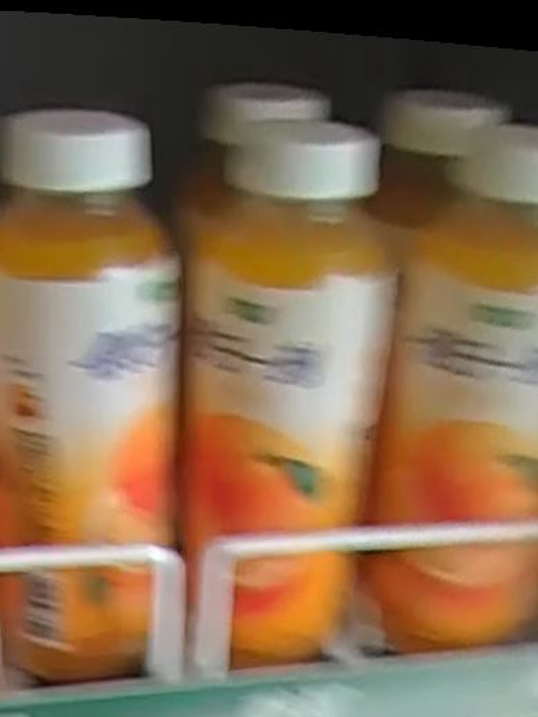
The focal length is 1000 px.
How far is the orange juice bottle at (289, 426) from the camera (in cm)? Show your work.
Endpoints: (292, 120), (286, 661)
Actual size ≈ 18.9 cm
Apparent size = sqrt((292 - 286)^2 + (661 - 120)^2) = 541 px
Distance from the camera = focal length * actual size / apparent size = 1000 * 18.9 / 541 = 34.9 cm
